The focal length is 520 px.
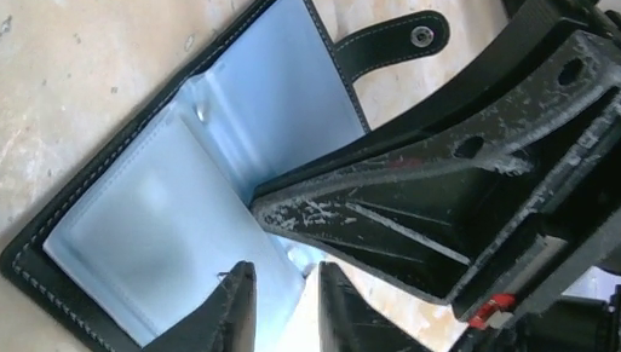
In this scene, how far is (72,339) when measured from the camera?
0.144m

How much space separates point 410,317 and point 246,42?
0.193 meters

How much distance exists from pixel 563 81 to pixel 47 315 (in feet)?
0.512

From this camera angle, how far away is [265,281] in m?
0.207

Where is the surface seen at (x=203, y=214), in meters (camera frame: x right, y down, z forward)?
(-0.037, 0.014, 0.182)

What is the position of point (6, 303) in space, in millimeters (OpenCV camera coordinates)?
(-80, 33, 131)

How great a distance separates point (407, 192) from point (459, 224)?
0.023 m

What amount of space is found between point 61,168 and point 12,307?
0.130 ft

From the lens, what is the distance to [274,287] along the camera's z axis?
211 millimetres

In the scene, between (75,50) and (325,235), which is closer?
(75,50)

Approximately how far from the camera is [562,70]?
0.483ft

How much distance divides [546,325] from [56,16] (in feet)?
1.358

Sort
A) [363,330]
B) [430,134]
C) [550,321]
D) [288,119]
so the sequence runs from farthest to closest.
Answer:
[550,321] > [288,119] > [430,134] > [363,330]

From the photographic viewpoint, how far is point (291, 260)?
0.719 feet

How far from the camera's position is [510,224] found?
0.545ft

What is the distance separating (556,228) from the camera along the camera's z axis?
0.530 ft

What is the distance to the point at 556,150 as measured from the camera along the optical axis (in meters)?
0.153

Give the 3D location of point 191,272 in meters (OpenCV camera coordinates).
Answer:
(-0.041, 0.034, 0.178)

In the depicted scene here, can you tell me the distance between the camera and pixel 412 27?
9.19 inches

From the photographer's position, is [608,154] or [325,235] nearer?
[608,154]

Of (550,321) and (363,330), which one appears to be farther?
(550,321)

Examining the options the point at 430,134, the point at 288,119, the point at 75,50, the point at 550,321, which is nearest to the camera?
the point at 75,50

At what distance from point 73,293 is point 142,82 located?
68 mm
